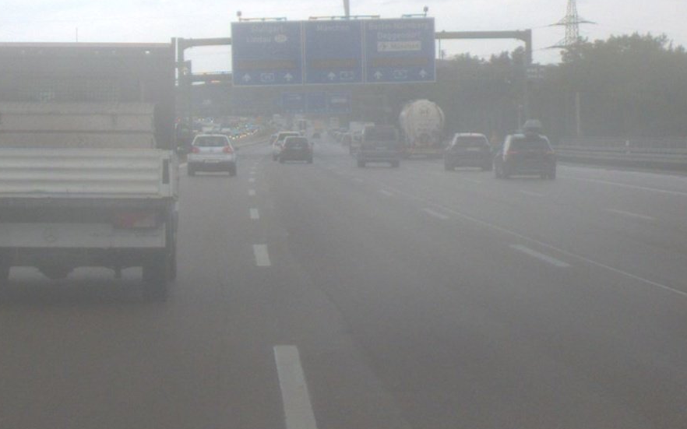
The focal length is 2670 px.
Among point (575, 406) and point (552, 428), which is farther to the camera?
point (575, 406)

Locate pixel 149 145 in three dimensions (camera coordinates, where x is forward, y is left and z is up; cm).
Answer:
(2087, 152, 54)

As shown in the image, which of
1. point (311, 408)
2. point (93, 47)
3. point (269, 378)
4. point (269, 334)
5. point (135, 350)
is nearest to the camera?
point (311, 408)

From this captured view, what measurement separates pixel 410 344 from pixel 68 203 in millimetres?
3726

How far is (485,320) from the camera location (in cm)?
2071

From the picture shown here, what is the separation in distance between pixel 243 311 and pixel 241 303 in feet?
4.23

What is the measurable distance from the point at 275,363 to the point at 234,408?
9.00 feet

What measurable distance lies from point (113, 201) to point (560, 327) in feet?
12.1

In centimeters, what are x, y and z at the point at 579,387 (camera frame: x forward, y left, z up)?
(1553, -137, -99)

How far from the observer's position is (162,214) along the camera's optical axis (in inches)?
831

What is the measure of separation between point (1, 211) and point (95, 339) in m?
2.83

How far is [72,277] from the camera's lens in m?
22.1

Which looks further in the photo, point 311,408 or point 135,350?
point 135,350

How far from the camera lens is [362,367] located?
16.7 m

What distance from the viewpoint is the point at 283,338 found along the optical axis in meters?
18.8

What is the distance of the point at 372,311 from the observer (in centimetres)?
2181

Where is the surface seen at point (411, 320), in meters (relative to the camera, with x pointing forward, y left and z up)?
(20.64, -0.53, -0.81)

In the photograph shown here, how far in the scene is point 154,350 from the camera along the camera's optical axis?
1798 centimetres

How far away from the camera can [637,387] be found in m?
15.5

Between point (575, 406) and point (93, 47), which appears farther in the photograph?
point (93, 47)

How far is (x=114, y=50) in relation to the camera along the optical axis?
23515mm

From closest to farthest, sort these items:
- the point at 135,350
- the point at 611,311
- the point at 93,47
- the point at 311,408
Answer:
the point at 311,408 → the point at 135,350 → the point at 611,311 → the point at 93,47

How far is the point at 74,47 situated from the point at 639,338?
6.74 metres
